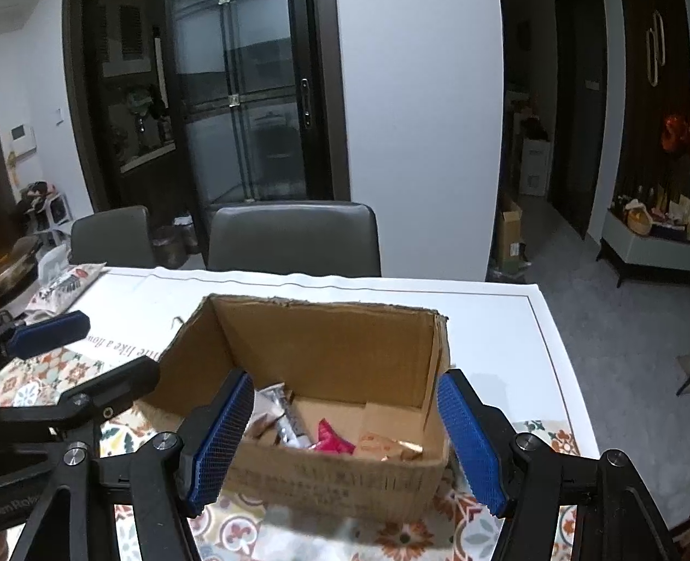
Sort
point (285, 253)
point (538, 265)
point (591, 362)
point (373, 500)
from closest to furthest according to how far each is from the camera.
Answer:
point (373, 500) < point (285, 253) < point (591, 362) < point (538, 265)

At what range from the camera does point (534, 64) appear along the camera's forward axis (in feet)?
8.598

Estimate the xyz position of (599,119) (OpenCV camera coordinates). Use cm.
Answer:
(191.3, -121.3, 178.0)

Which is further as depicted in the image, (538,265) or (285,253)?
(538,265)

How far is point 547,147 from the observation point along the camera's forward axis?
270.8 centimetres

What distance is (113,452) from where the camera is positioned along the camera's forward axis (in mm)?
316

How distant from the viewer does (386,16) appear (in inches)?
36.23

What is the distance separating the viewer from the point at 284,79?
121.1 cm

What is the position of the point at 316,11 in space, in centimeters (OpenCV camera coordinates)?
(-10.8, -101.1, 96.7)

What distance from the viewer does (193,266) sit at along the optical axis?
2.234m

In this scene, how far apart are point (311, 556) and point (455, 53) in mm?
1350

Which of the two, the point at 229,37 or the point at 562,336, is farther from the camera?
the point at 562,336

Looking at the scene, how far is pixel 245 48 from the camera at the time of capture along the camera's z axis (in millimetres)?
1149

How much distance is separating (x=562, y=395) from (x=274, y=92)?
1.421 metres

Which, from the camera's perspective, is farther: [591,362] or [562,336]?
[562,336]

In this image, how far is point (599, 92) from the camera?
168.2cm

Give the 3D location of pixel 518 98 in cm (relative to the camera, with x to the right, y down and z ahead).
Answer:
(193.5, -203.5, 300.3)

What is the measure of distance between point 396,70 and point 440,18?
271 millimetres

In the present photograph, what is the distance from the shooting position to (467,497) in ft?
0.886

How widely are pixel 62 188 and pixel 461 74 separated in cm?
231.8

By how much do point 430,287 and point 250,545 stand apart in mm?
483

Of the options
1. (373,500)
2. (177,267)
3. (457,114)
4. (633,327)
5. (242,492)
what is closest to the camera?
(373,500)

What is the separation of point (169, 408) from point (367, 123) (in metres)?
1.175
